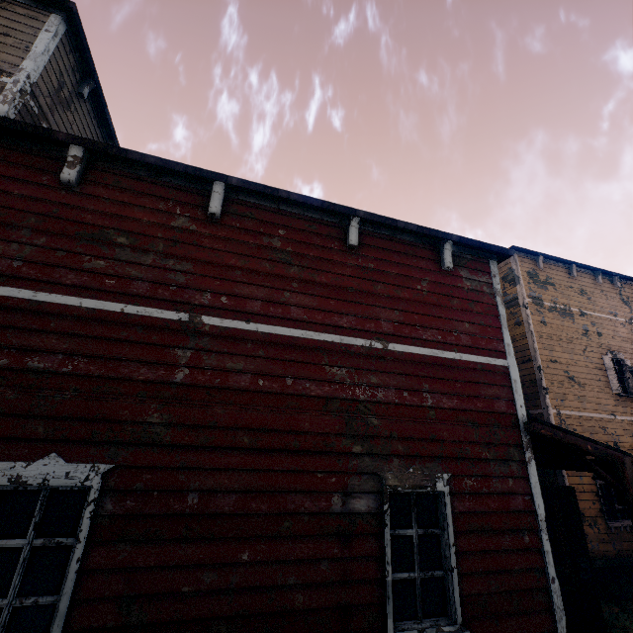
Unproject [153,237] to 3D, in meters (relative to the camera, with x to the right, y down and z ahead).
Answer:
(-2.14, -1.03, 4.16)

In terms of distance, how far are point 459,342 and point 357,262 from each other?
2.07 meters

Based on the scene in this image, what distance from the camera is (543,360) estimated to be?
11.0m

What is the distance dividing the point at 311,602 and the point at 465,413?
3041 millimetres

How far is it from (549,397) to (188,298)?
11.7 m

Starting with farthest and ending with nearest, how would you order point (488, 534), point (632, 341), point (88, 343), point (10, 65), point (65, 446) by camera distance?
point (632, 341) → point (10, 65) → point (488, 534) → point (88, 343) → point (65, 446)

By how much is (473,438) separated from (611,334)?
40.9ft

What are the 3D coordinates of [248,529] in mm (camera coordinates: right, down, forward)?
(-716, 2252, 3344)

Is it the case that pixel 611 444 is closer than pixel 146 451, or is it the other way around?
pixel 146 451

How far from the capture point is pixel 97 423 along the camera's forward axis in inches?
129

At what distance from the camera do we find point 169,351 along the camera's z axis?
12.2ft

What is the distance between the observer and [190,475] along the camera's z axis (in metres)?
3.36

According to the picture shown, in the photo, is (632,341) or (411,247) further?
(632,341)

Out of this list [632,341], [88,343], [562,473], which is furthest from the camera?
[632,341]

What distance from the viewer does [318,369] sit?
4.20m

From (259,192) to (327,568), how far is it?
4.84 m

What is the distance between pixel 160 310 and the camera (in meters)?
3.85

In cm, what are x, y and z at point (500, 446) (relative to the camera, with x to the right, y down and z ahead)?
(270, 190, 463)

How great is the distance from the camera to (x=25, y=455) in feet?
9.89

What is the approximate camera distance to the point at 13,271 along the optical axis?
139 inches

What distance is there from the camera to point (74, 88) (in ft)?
22.4

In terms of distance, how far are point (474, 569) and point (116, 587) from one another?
3950 millimetres
